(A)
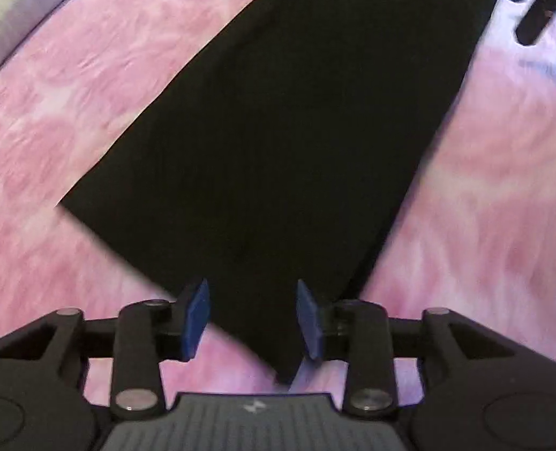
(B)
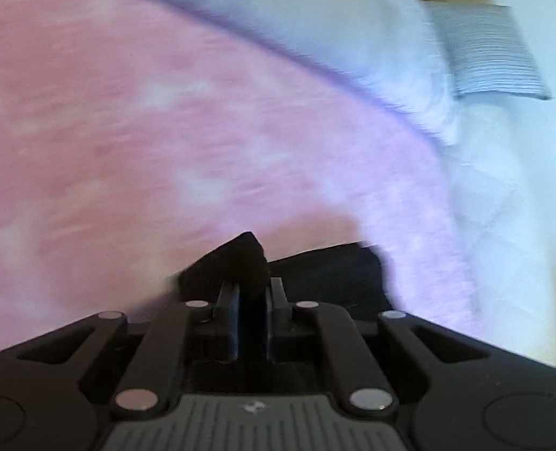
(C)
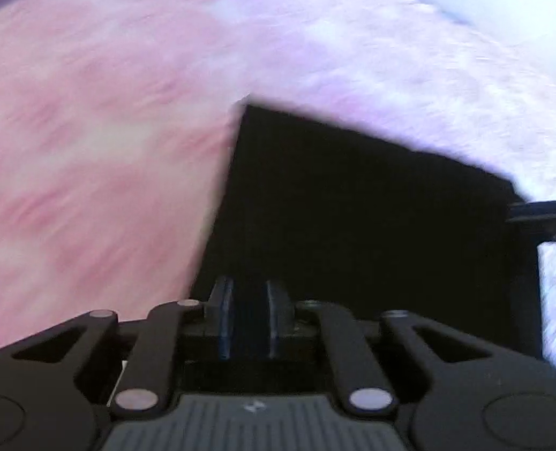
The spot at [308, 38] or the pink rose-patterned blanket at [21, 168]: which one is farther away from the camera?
The spot at [308, 38].
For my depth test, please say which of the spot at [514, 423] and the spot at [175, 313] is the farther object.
The spot at [175, 313].
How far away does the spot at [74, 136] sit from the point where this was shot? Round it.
10 inches.
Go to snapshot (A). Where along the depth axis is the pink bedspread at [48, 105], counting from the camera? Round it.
14 inches.
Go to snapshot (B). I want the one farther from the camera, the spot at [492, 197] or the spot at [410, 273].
The spot at [492, 197].
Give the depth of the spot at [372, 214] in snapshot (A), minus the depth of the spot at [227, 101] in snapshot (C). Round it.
-4 inches.
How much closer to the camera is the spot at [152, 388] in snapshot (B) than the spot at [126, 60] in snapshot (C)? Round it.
10 inches.
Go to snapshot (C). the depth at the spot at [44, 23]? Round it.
13 inches.
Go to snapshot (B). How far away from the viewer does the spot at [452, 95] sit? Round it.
40 inches.
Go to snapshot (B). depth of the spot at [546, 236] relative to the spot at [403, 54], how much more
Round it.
12 inches.
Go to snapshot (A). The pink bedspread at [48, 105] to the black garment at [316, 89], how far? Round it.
11 inches.
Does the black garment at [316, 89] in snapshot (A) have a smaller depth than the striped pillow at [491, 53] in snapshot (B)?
Yes.
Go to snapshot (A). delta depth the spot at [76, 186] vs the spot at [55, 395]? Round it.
9 inches.
